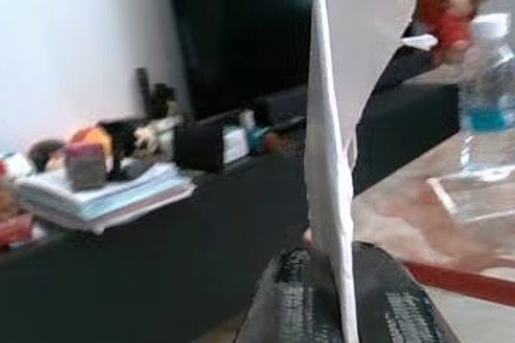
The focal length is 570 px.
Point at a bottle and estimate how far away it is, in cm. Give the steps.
Location: (491, 101)
Endpoints: (492, 14), (492, 166)
Size in the image = 166 - 14 = 152 px
Actual size ≈ 12.8 cm
Distance = focal length * actual size / size in the image = 570 * 12.8 / 152 = 48.0 cm
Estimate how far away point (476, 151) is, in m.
0.50
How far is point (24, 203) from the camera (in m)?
1.13
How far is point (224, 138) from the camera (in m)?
1.21
